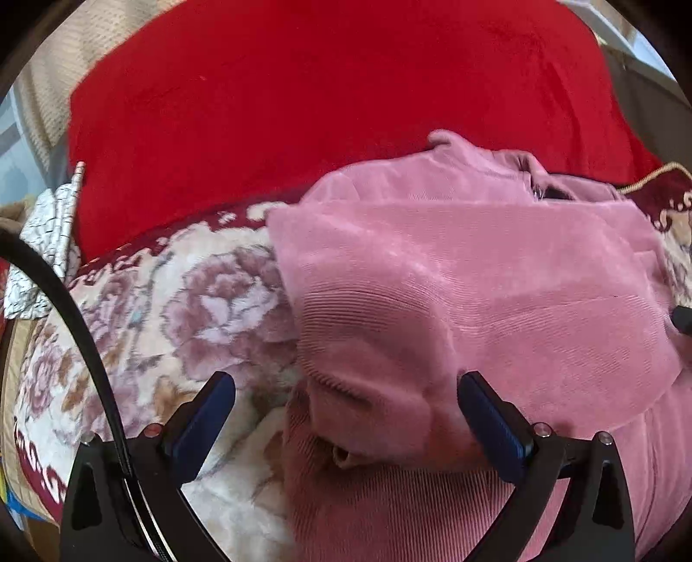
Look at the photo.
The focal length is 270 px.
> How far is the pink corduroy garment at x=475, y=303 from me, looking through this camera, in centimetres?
13 centimetres
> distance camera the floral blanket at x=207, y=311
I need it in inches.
8 inches
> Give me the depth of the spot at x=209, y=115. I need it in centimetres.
29 centimetres
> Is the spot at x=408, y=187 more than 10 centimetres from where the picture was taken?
yes
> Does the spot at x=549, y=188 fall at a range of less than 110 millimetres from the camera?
no
